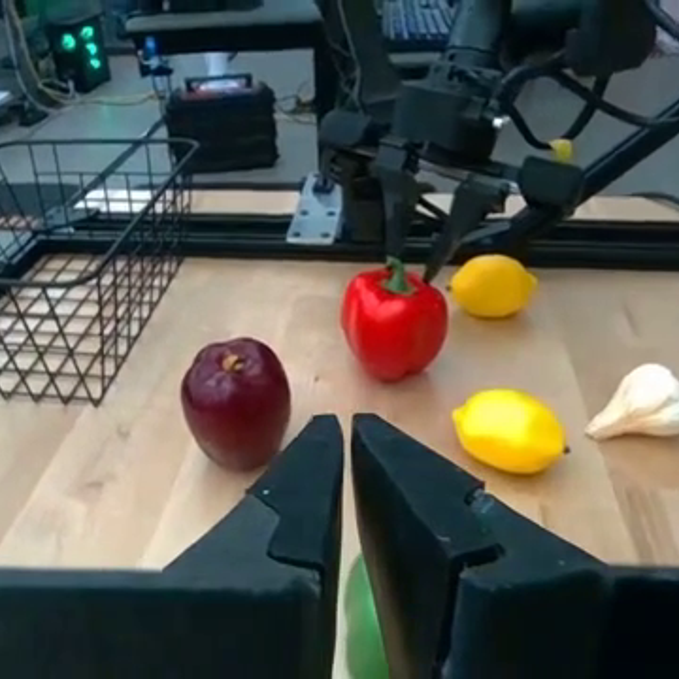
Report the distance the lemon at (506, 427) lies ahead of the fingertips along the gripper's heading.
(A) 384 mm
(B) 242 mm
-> B
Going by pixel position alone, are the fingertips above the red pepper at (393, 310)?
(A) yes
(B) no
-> B
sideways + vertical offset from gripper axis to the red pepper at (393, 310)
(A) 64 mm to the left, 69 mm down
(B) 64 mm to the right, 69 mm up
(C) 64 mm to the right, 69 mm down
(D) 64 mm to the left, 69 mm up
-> C
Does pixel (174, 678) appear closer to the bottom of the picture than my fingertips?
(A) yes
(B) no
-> A
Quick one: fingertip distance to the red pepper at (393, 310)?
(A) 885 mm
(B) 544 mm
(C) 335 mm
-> C
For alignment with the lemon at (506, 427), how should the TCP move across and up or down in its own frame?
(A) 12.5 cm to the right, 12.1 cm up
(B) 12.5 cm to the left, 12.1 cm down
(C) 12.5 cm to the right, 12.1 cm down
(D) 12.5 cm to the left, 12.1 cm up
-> C
